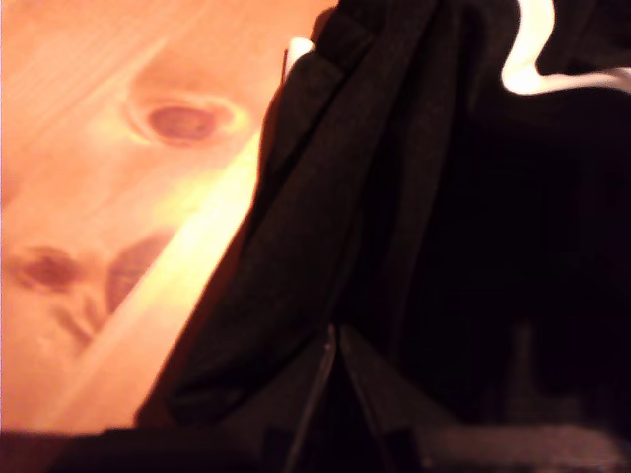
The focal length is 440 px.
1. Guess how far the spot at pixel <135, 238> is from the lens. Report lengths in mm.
roughly 155 mm
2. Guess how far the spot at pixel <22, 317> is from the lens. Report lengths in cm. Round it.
roughly 14 cm
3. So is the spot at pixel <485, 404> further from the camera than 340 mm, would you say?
nope
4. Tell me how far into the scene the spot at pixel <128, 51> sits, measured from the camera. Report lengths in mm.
roughly 169 mm
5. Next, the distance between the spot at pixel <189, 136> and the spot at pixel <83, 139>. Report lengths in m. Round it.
roughly 0.04 m
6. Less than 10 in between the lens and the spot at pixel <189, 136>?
yep
